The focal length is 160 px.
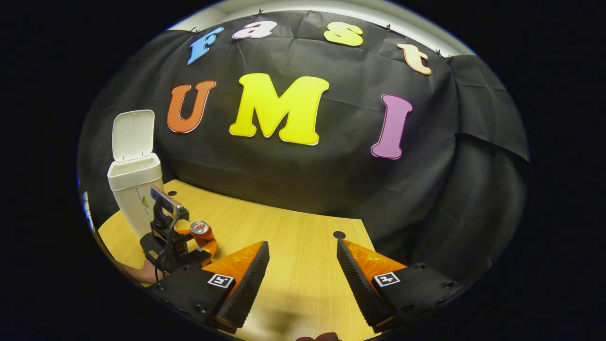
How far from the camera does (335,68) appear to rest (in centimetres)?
47.3

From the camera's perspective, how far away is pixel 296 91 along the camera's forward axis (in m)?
0.502

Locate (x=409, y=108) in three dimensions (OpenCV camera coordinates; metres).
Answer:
(0.465, -0.336, 0.496)

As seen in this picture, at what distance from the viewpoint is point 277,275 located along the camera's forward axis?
0.356 meters

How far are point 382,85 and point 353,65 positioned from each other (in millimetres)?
160

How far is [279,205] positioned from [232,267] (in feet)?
2.106

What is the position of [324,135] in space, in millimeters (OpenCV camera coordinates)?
(74, -173, 559)

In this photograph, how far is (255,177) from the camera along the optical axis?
2.104 ft

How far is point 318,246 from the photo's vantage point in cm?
52.4

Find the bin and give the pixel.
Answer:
[138, 189]

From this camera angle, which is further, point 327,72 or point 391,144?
point 391,144

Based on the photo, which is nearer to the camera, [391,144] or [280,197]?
[391,144]

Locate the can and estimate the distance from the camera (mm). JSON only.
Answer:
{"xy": [201, 231], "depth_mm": 291}

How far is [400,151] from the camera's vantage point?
56.5 cm

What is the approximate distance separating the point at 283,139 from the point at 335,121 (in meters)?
0.216

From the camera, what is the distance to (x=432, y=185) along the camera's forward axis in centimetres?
60.8

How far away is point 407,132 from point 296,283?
2.523 ft

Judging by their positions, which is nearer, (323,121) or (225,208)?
(323,121)

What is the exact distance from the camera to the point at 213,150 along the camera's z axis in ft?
1.932
